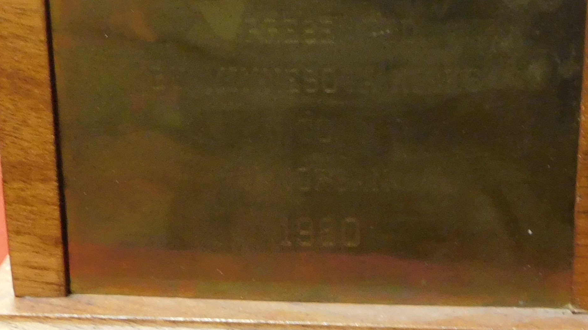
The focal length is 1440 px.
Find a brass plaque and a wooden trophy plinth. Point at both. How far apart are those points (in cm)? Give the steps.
Brass plaque: at (320, 109), depth ≈ 37.3 cm
Wooden trophy plinth: at (262, 319), depth ≈ 38.4 cm
Offset across the image ≈ 5.8 cm
Depth offset = 38.4 − 37.3 = 1.1 cm
Straight-line distance = √(offset across the image² + depth offset²) = √(5.8² + 1.1²) = 5.9 cm
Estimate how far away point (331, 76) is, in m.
0.37
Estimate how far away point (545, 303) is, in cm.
38.5
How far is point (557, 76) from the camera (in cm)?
36.7
